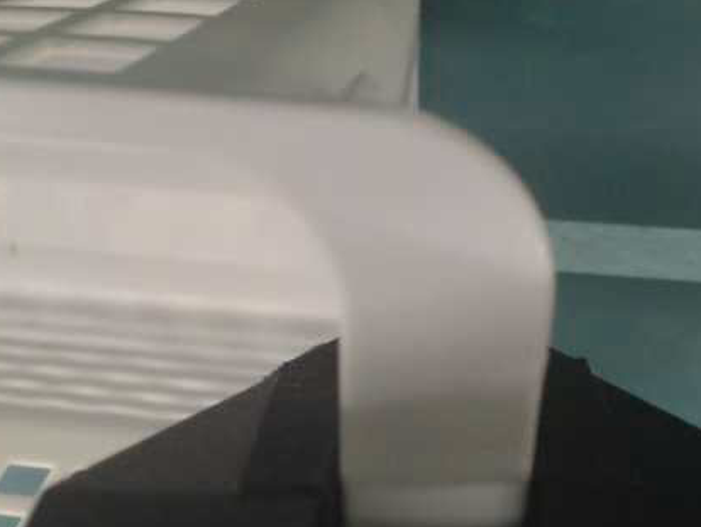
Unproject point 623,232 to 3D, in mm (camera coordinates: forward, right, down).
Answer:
(214, 53, -6)

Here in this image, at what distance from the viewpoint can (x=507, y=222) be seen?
0.093 metres

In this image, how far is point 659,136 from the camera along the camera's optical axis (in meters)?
0.205

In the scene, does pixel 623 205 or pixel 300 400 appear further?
pixel 623 205

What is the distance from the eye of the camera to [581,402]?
118 mm

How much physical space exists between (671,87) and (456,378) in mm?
120

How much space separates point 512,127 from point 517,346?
117mm

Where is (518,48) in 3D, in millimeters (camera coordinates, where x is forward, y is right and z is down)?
(202, 31, -39)

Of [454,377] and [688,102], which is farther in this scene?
[688,102]

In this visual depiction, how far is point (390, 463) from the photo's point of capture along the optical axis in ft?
0.342

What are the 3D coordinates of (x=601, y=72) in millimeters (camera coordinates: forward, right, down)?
(201, 46, -35)

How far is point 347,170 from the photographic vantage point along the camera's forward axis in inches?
3.66

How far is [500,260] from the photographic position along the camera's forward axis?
0.310 ft

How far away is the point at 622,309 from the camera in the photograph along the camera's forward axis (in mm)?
222

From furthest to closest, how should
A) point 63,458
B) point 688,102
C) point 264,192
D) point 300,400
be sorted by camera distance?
point 63,458
point 688,102
point 300,400
point 264,192

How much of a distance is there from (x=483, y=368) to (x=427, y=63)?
117mm

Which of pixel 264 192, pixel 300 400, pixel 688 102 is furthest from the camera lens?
pixel 688 102

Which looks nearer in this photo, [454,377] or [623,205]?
[454,377]

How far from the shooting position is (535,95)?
0.205 m

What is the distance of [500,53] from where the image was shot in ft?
0.666

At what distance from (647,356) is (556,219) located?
0.120 feet
